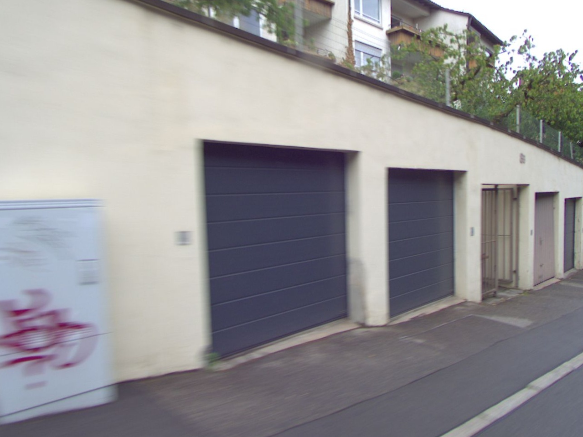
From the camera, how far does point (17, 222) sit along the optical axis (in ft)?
10.2

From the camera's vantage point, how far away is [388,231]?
6815 mm

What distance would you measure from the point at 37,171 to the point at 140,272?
1.16m

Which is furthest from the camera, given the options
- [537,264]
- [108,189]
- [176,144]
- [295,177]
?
[537,264]

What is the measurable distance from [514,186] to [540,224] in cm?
176

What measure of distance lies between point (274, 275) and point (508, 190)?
24.6 ft

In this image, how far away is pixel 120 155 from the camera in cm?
393

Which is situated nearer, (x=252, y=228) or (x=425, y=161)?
(x=252, y=228)

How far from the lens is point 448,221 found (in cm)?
827

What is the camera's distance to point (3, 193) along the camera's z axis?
336 centimetres

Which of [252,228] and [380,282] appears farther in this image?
[380,282]

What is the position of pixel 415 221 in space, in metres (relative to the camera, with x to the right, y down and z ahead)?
(2.03, 0.05, 7.37)

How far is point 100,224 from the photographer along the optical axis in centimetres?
348

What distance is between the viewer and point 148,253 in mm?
4118

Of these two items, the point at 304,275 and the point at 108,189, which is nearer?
the point at 108,189

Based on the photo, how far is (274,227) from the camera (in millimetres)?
5379

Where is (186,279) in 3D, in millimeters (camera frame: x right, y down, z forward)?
(-1009, 570, 4363)

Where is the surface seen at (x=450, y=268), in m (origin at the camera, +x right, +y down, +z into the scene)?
(2.93, 0.88, 8.30)

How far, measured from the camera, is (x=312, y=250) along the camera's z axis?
5.83 meters

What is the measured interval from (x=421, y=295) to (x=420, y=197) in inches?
62.1

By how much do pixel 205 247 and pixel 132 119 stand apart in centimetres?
140

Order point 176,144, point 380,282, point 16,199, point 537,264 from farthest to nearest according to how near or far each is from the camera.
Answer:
point 537,264 > point 380,282 > point 176,144 > point 16,199

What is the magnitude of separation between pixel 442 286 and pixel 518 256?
3.49 metres
